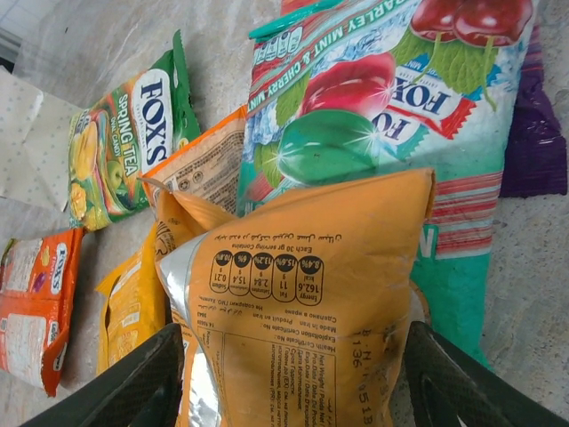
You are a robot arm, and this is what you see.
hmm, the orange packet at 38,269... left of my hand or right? Left
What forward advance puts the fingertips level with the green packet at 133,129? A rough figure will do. 21 cm
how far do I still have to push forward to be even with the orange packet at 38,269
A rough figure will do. 18 cm
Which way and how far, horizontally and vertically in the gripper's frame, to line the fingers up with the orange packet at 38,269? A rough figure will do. Left: 23 cm, then down: 11 cm
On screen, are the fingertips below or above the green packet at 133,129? Below
